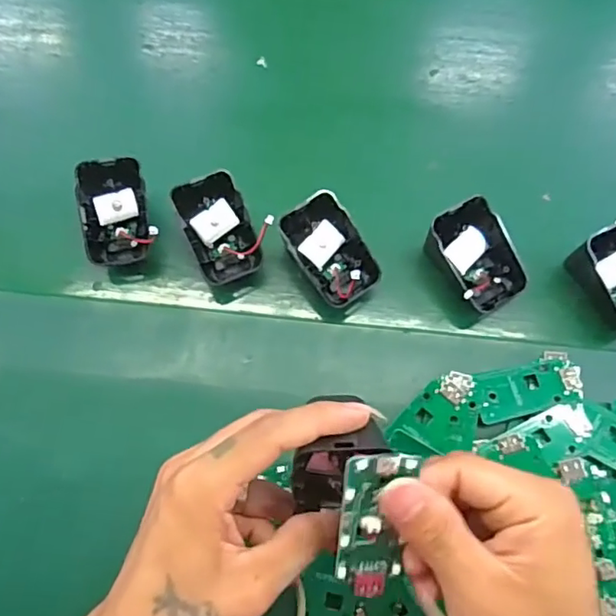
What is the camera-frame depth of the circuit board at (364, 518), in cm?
23.9
